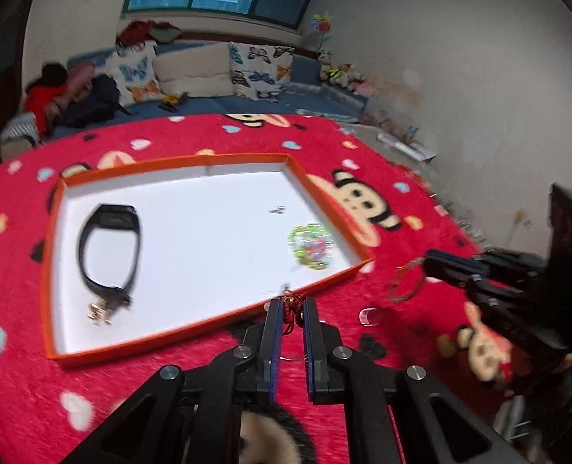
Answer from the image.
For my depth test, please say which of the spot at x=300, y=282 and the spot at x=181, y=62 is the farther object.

the spot at x=181, y=62

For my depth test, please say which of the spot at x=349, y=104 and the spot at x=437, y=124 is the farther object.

the spot at x=349, y=104

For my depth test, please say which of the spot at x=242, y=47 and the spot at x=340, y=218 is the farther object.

the spot at x=242, y=47

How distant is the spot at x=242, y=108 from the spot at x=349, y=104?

1.03m

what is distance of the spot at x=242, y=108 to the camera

1.37m

